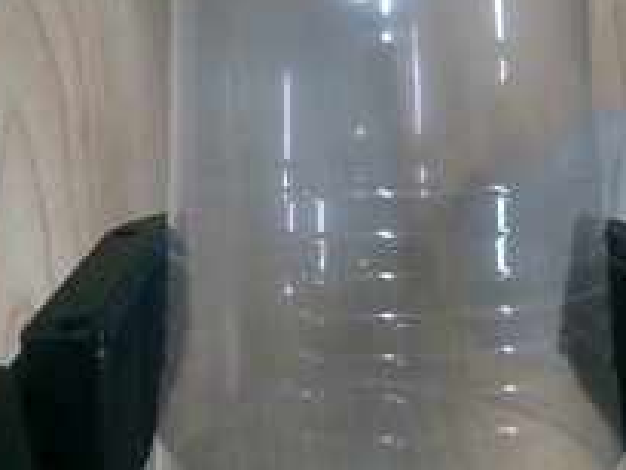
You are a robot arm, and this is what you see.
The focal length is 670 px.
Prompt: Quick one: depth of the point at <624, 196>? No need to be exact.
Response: 15cm

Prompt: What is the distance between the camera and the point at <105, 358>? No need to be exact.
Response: 7cm

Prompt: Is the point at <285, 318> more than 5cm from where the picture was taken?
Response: yep

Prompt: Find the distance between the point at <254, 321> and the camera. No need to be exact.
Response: 8cm

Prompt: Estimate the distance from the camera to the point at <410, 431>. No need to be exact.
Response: 8cm

